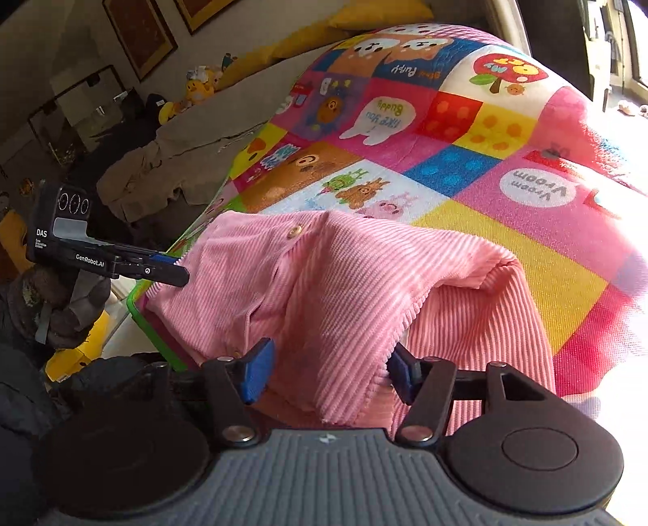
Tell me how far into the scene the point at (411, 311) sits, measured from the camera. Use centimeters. About 12.8 cm
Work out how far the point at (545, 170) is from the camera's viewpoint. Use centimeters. About 25.7 cm
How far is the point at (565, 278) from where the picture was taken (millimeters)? About 167 mm
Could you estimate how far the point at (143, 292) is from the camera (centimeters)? About 38.5 cm
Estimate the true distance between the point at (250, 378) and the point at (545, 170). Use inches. About 13.7 in
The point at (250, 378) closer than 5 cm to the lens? No
